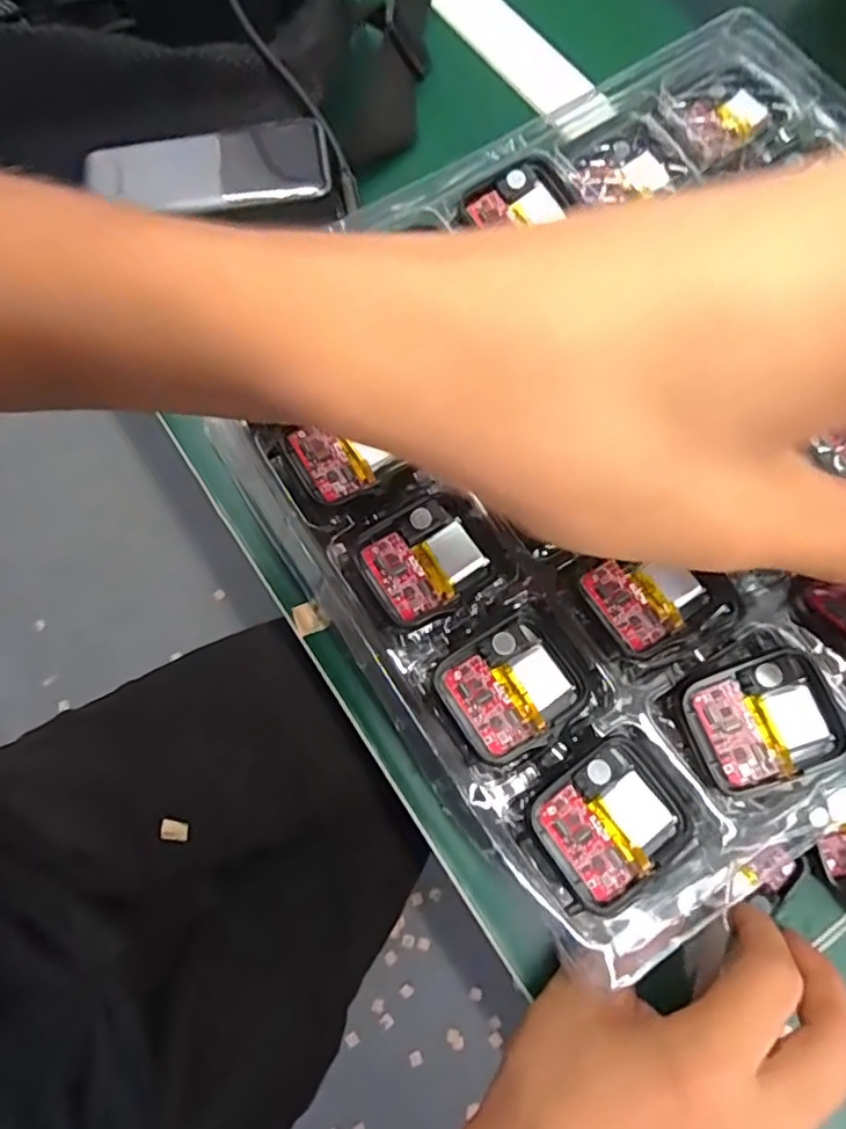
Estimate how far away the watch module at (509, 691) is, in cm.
20.3
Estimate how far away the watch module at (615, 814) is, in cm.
19.1
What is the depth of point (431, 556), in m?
0.211
